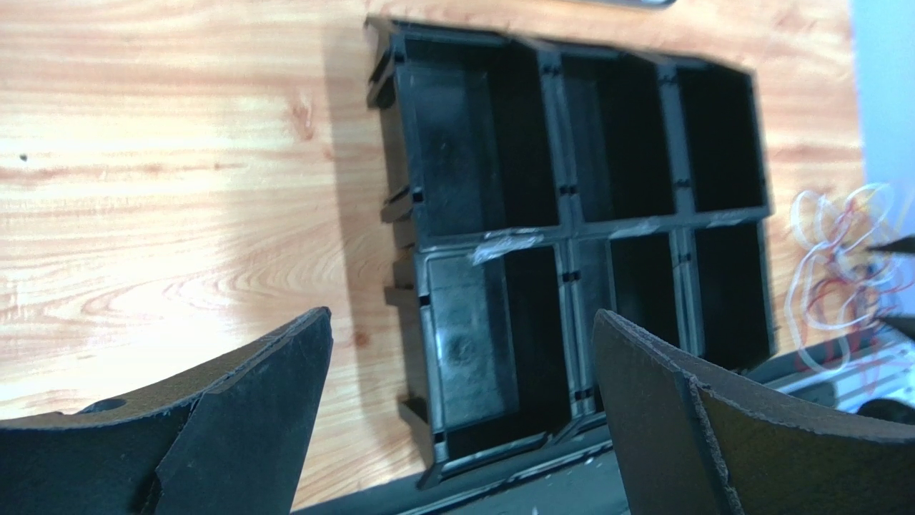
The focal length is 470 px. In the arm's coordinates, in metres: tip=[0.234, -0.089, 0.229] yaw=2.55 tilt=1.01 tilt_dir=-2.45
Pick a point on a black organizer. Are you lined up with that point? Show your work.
Black organizer: at (576, 206)
Where the gripper would land, going straight down: (341, 304)
Offset right in the image ~ 0.153 m
Offset up in the image ~ 0.074 m
Image right, in the arm's axes = (cos(yaw), sin(yaw)) = (cos(2.55), sin(2.55)) = (-0.830, 0.558)
Image up, in the arm's axes = (-sin(yaw), cos(yaw)) = (-0.558, -0.830)
Move = offset right * image right + offset up * image up = 0.153 * (-0.830, 0.558) + 0.074 * (-0.558, -0.830) = (-0.168, 0.024) m
New position = tip + move = (0.234, -0.089) + (-0.168, 0.024) = (0.066, -0.065) m
Distance to move = sqrt((-0.168)**2 + 0.024**2) = 0.170 m
Lined up (within 0.02 m)? 0.170 >= 0.02, so no
